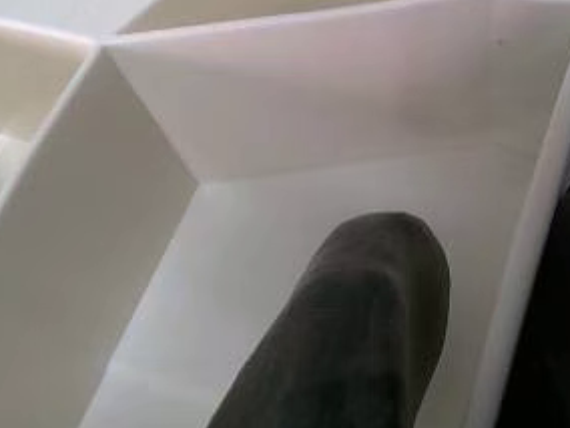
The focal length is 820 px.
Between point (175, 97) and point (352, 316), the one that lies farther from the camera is point (175, 97).
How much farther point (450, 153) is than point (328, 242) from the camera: 36 mm.
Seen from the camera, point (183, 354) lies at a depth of 130 mm.
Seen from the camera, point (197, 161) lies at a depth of 142 mm.
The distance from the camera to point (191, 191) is 146 mm.
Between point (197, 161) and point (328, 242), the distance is 56 mm.
